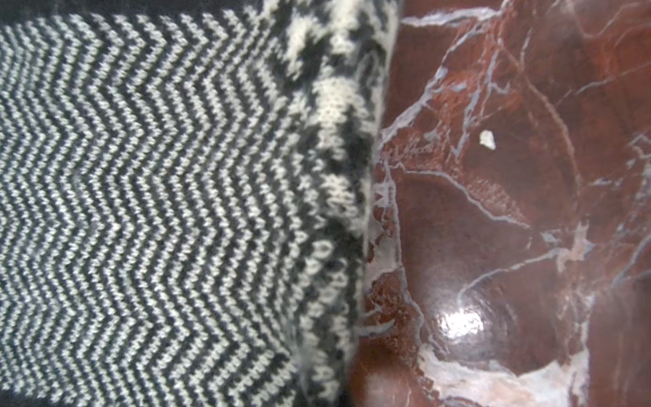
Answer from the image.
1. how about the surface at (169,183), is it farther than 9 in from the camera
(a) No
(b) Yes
a
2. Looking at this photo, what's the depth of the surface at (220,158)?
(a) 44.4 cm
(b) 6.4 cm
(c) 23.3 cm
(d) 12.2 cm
d
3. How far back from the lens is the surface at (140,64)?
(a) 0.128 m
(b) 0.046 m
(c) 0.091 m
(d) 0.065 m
a
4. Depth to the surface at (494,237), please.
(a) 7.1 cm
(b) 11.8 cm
b
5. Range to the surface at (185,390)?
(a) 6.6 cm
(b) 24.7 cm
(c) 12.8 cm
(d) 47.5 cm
c
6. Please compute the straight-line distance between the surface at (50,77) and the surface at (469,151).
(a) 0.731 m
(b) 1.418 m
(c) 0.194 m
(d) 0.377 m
c
